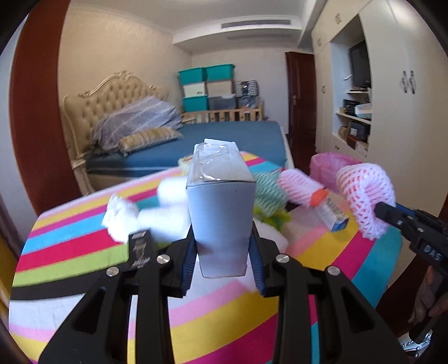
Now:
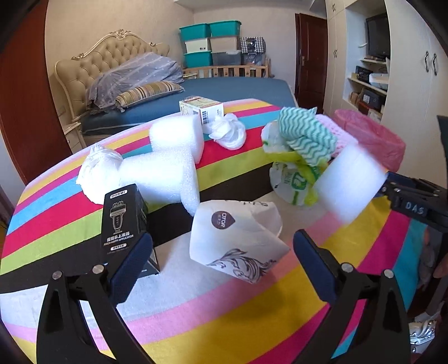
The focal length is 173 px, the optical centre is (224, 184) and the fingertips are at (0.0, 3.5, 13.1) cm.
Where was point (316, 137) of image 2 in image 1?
[272, 195]
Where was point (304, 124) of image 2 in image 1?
[264, 187]
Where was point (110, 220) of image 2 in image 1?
[134, 252]
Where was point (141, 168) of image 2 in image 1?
[155, 217]
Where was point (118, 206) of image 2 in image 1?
[140, 242]
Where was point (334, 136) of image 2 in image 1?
[288, 192]
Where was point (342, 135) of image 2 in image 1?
[308, 184]
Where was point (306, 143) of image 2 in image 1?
[265, 200]
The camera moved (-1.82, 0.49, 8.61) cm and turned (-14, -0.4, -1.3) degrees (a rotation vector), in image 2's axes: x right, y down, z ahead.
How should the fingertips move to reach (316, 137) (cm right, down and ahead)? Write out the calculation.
In image 1: (272, 195)
Lens distortion: too large to triangulate
Depth ≈ 14.0 cm
Right of the camera ≈ 8.6 cm
Down from the camera ≈ -4.4 cm
Offset = (right, down, depth) − fingertips = (8.6, -4.4, 14.0) − (0.0, 3.5, 13.1) = (8.6, -7.9, 0.9) cm
Between the fingers? no
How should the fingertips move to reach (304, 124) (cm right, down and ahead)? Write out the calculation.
In image 1: (264, 187)
Lens distortion: too large to triangulate
Depth ≈ 14.8 cm
Right of the camera ≈ 7.9 cm
Down from the camera ≈ -5.8 cm
Offset = (right, down, depth) − fingertips = (7.9, -5.8, 14.8) − (0.0, 3.5, 13.1) = (7.9, -9.3, 1.7) cm
Between the fingers? no
